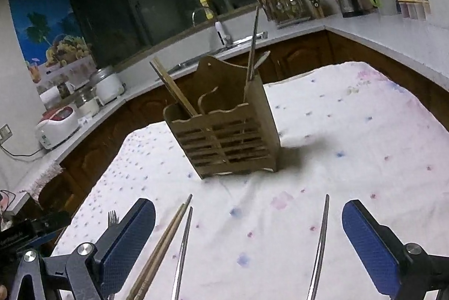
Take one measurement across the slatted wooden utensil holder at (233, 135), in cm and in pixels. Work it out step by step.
Real span ≈ 18.8 cm
Edge pixels: (200, 59), (236, 172)
Apparent span = √((236 - 200)² + (172 - 59)²) = 119 px
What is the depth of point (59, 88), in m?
1.40
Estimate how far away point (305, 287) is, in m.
0.18
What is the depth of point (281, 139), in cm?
40.6
